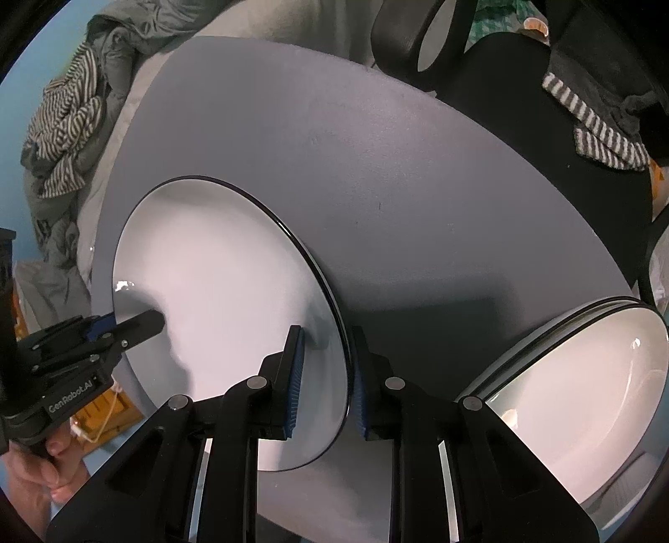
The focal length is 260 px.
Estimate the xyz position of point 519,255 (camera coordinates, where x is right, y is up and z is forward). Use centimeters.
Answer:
(8.5, 0.7, 8.7)

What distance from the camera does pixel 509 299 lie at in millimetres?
91

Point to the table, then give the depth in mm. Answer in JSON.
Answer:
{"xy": [418, 188], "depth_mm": 97}

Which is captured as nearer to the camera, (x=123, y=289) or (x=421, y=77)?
(x=421, y=77)

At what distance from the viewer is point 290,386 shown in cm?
7.9

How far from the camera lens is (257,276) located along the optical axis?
0.393 feet

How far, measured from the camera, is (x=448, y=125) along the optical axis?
8.8 centimetres

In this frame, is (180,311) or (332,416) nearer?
(332,416)

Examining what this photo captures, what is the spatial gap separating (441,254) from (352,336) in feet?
0.169

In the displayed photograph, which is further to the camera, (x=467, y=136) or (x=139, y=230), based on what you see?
(x=139, y=230)

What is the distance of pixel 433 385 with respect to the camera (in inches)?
4.22

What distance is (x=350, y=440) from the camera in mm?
123

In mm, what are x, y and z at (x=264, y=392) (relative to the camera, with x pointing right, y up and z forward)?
(-18, -38, 73)

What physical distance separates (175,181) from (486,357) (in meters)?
0.169

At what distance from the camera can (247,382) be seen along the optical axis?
0.247 ft

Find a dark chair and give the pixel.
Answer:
(522, 104)

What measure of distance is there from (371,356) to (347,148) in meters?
0.087

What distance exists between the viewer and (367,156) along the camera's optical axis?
0.101 m

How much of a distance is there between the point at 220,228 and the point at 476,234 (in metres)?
0.117
